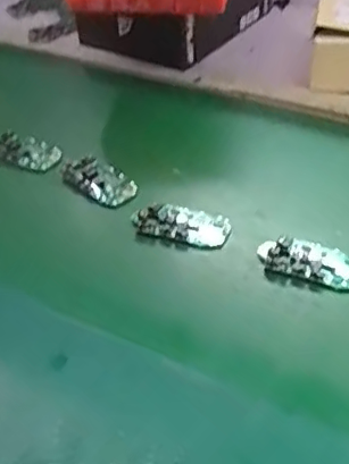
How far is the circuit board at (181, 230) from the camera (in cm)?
63.1
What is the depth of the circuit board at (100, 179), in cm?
69.3
